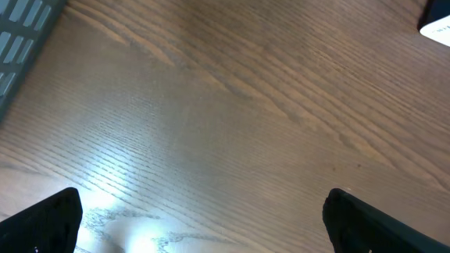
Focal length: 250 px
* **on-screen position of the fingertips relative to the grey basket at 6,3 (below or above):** below
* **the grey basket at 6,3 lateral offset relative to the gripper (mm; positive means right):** -141
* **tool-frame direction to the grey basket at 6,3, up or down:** up
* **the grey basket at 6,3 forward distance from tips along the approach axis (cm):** 12.6
